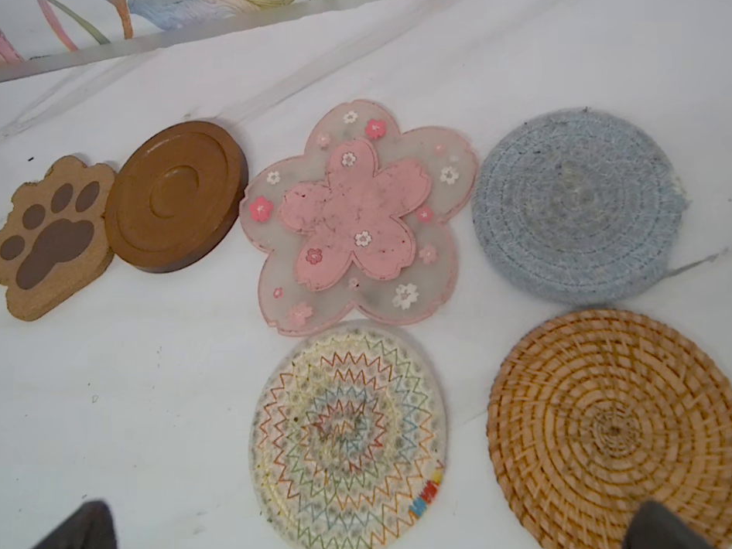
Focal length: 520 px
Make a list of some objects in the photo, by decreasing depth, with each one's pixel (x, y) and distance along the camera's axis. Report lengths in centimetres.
round brown wooden coaster: [179, 194]; 36.5 cm
pink flower coaster: [358, 219]; 31.8 cm
gray woven coaster: [576, 207]; 27.3 cm

